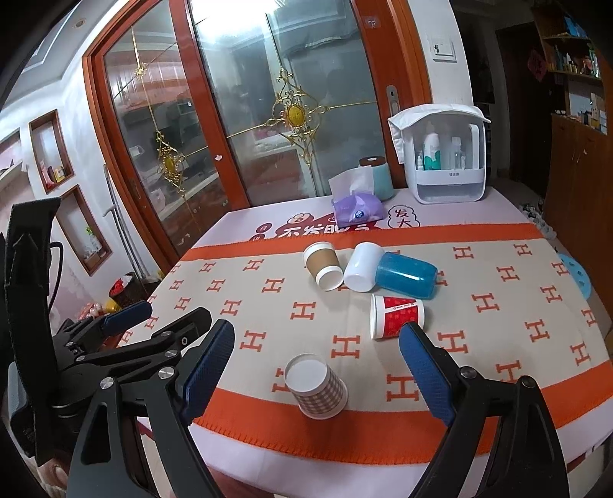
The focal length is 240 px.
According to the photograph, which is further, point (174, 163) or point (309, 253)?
point (174, 163)

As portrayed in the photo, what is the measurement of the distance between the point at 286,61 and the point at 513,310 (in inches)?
39.42

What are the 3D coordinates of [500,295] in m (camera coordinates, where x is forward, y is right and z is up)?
(0.355, 0.358, -0.063)

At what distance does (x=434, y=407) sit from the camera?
0.250ft

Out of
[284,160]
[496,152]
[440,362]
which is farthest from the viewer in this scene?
[496,152]

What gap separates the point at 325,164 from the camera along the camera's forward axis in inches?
34.56

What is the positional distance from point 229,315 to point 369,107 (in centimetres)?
80.8

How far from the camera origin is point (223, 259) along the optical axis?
70.3 centimetres

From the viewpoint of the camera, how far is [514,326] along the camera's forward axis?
294 millimetres

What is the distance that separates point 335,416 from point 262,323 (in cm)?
24.2

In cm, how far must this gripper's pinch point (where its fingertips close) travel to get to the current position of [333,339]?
28.1

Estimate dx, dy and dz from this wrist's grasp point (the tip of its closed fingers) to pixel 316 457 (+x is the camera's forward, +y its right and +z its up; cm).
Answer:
(10.6, -0.1, -22.3)

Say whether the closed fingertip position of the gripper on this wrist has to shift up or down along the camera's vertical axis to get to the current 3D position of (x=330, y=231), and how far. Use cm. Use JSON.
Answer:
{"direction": "up", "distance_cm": 12.8}

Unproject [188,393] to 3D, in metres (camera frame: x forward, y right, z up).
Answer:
(0.068, -0.047, -0.048)

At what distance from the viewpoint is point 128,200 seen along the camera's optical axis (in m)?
1.068

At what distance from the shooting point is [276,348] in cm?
40.2

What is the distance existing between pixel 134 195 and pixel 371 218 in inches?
54.60

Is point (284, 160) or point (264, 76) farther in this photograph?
point (284, 160)

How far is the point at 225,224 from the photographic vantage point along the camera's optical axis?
937 millimetres

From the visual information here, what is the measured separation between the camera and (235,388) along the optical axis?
1.139 feet

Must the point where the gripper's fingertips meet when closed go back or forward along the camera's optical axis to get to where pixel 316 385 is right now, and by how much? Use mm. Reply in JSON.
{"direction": "forward", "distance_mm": 115}

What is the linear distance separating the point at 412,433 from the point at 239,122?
3.513 ft

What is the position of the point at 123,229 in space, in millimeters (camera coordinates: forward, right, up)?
(1197, -1320, 232)

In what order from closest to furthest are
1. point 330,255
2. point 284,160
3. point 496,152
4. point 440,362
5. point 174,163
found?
point 440,362 < point 330,255 < point 284,160 < point 174,163 < point 496,152

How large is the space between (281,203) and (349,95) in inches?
20.50

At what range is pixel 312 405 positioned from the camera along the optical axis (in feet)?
0.851

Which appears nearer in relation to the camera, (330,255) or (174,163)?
(330,255)
